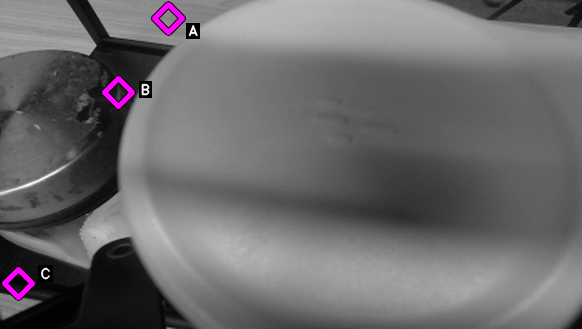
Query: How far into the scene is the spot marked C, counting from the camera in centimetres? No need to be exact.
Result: 17
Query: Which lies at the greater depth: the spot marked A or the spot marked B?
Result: spot marked A
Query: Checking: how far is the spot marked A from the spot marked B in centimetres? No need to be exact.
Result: 26
